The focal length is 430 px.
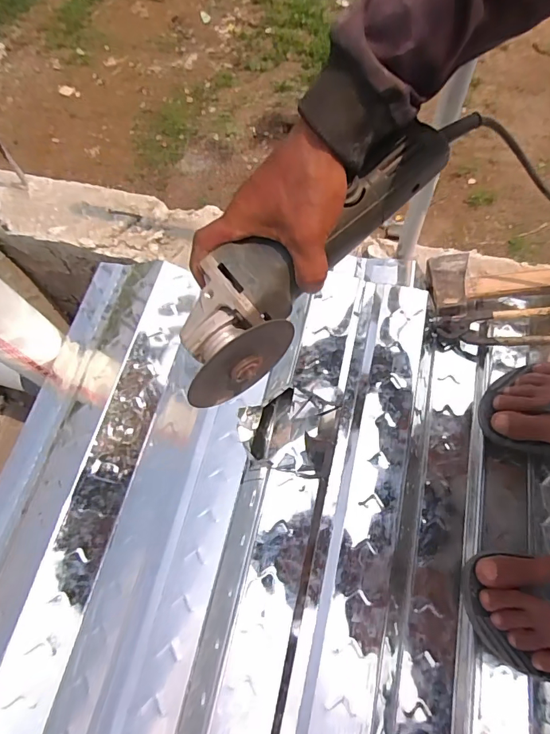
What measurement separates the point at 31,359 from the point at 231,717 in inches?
17.82

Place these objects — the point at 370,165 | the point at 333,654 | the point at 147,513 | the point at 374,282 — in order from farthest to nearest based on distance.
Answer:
the point at 374,282
the point at 147,513
the point at 333,654
the point at 370,165

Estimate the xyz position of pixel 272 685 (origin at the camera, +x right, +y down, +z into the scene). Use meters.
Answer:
(0.000, 0.280, 0.356)

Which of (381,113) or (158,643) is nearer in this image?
(381,113)

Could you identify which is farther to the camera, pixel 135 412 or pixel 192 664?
pixel 135 412

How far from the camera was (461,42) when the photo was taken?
0.892 feet

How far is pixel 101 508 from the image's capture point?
488mm

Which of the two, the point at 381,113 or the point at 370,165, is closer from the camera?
the point at 381,113

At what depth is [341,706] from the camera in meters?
0.353

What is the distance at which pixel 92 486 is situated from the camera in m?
0.489

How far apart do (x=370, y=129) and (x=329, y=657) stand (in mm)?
426

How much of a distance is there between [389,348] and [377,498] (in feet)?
0.564

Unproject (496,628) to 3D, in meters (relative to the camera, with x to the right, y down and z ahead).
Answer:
(0.216, 0.256, 0.381)

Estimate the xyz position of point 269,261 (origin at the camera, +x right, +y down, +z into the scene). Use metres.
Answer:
(0.000, -0.076, 0.342)

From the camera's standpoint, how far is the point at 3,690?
406mm

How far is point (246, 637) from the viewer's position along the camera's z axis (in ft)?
1.236

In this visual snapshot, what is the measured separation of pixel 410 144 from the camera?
0.336m

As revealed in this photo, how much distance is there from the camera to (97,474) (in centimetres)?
49.6

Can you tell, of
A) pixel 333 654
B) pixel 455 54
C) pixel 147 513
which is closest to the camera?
pixel 455 54

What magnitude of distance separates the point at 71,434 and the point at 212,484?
0.582 ft

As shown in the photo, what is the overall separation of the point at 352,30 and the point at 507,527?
0.538 m

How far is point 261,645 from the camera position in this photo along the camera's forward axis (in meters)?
0.372

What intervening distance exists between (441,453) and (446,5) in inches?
15.71
